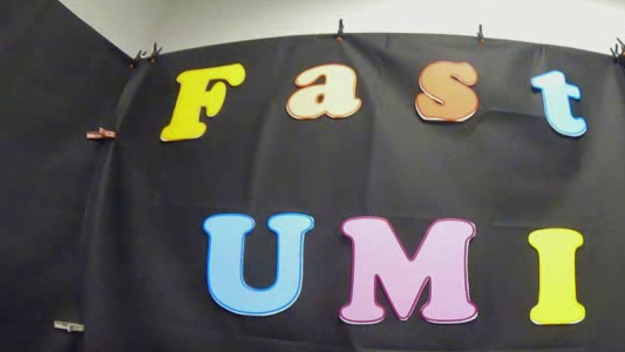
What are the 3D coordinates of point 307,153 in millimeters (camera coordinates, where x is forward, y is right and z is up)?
(1125, -16, 76)

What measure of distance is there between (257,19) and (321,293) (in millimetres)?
1431

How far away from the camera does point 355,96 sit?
118.3cm

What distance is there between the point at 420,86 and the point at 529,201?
0.53 m

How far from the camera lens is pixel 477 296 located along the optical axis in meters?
0.84

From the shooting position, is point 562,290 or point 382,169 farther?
point 382,169

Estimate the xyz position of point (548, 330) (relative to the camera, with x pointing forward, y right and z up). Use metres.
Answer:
(0.751, 0.573, -0.441)

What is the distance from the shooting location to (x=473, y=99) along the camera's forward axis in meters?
1.08

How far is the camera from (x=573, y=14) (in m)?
1.25

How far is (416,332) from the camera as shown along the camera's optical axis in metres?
0.84

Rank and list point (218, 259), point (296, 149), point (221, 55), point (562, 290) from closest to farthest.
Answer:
point (562, 290)
point (218, 259)
point (296, 149)
point (221, 55)

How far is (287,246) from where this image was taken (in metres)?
1.01

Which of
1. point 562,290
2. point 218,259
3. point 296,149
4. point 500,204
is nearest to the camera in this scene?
point 562,290

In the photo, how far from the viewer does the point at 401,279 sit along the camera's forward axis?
90.2 cm

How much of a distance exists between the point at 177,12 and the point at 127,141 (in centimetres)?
113.9

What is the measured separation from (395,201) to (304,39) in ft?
2.60

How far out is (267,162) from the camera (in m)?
1.14

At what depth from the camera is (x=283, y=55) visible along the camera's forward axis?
132.8 centimetres

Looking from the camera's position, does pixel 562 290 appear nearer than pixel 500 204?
Yes

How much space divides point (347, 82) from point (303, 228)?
0.55 m

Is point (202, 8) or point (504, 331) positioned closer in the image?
point (504, 331)

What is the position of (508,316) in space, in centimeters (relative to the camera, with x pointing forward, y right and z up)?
(79.9, 47.3, -39.8)

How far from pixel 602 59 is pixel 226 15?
5.506 ft
